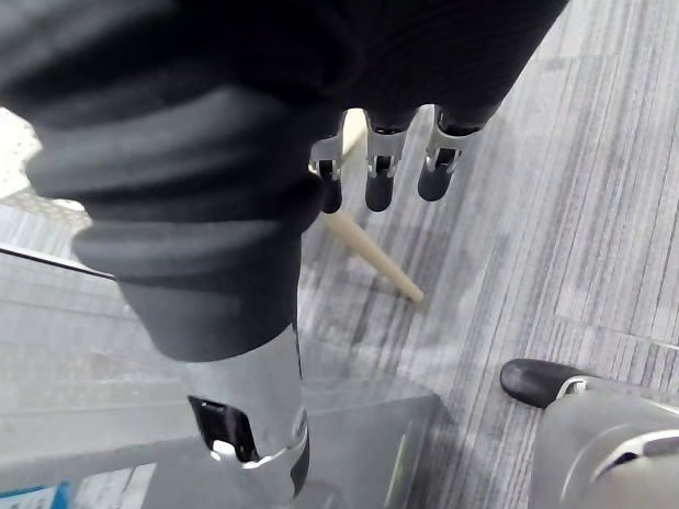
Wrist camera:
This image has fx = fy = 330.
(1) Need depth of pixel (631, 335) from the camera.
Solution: The distance between the lens and pixel (631, 335) is 48.1 centimeters.
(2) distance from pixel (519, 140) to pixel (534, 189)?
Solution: The direct distance between pixel (519, 140) and pixel (534, 189) works out to 10.7 centimeters.
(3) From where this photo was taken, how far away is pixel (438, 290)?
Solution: The photo places pixel (438, 290) at a depth of 62.6 centimeters.
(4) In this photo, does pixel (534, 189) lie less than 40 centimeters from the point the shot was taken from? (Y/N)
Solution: N
